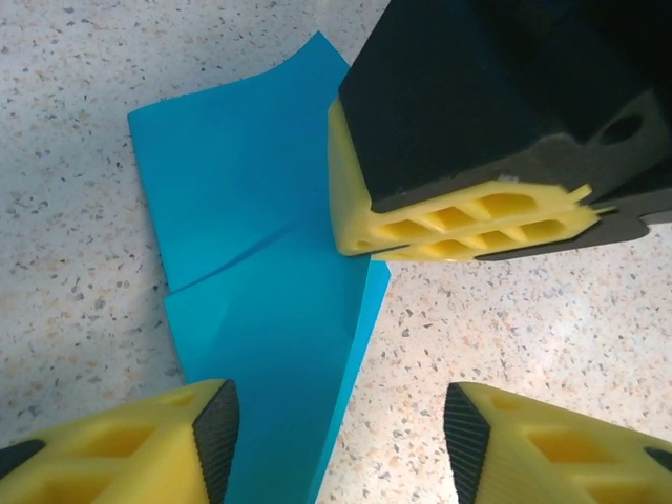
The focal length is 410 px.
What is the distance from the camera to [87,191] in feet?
0.521

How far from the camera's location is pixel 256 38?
228mm

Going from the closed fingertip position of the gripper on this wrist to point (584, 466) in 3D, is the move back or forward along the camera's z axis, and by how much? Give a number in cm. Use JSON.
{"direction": "back", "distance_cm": 3.5}

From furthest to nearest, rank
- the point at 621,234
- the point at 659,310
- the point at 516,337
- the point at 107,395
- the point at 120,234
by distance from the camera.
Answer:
the point at 659,310 > the point at 516,337 > the point at 120,234 > the point at 107,395 > the point at 621,234

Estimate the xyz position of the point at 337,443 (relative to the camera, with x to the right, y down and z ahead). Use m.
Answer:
(0.001, 0.069, 0.147)

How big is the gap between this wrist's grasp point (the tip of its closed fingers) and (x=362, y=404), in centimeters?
6.8

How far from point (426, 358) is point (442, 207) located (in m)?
0.110

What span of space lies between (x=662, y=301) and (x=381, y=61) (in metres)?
0.247

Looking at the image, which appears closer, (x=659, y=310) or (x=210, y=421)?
(x=210, y=421)

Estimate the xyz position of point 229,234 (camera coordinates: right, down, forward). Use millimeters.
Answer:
(-42, -7, 163)

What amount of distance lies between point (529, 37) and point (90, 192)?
159mm

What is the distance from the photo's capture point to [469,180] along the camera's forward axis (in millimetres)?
68

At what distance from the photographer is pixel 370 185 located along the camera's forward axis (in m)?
0.082

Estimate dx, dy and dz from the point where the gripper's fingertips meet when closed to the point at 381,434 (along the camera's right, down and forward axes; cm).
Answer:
(1.6, 3.5, 6.0)

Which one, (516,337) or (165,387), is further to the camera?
(516,337)

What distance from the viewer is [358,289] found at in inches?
4.68

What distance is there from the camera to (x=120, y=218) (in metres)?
0.158

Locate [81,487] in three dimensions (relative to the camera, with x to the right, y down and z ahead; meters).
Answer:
(-0.036, 0.034, 0.058)

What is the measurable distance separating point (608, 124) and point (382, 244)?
5.6cm

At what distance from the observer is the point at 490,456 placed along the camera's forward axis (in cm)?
6.8

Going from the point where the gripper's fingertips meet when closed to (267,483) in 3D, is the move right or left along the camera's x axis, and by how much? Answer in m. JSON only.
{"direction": "left", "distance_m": 0.021}

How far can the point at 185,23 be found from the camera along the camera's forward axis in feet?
0.707

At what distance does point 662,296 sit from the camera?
0.789 ft

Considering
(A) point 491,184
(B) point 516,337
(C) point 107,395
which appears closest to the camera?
(A) point 491,184

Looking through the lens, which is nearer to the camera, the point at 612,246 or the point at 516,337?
the point at 516,337

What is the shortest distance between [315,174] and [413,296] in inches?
2.75

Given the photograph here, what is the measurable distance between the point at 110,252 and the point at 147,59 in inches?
4.11
